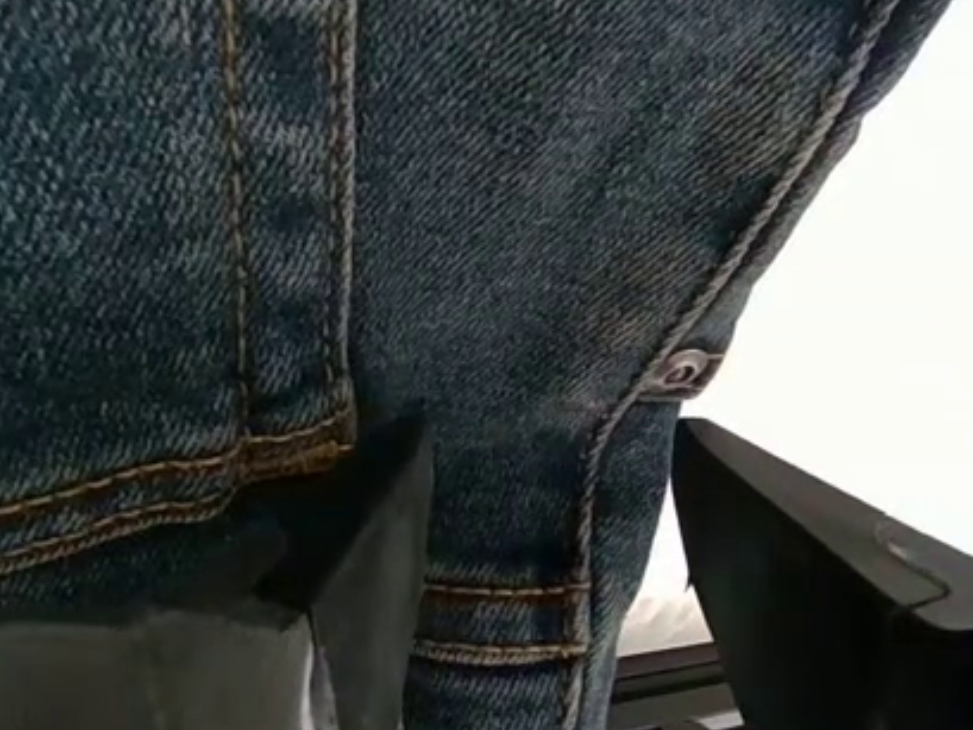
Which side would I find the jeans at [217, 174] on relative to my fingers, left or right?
left
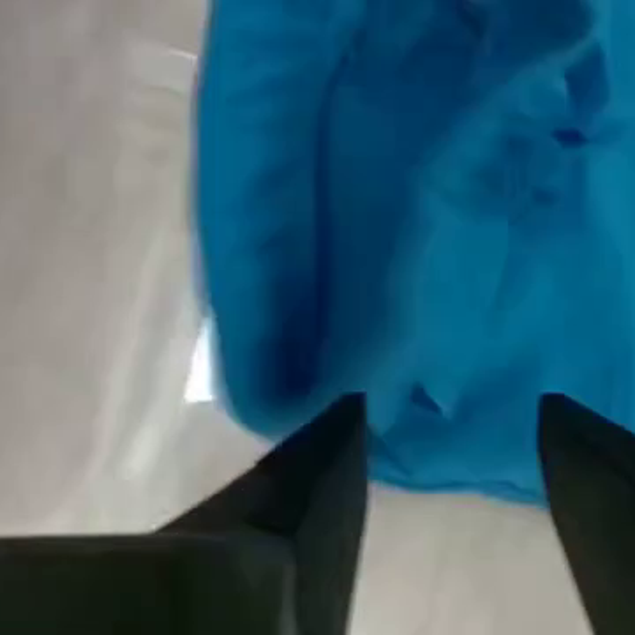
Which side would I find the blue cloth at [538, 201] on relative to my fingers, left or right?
right
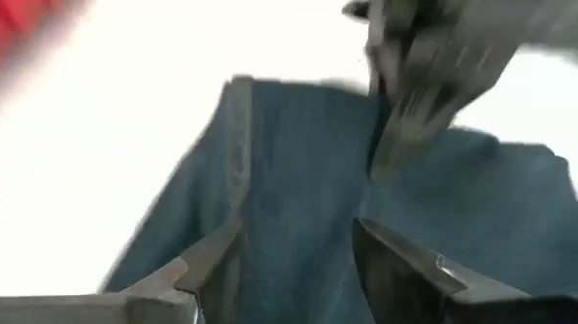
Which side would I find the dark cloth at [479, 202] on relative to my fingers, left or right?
right
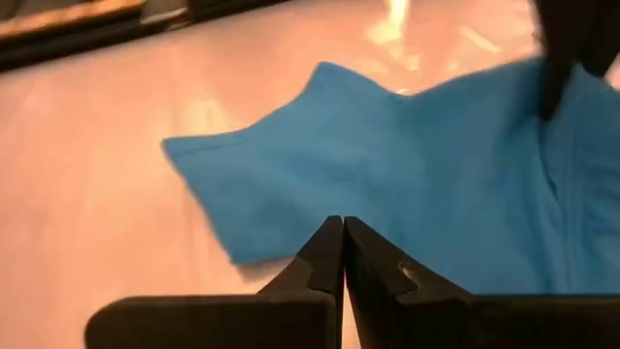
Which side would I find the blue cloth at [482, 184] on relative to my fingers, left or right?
right
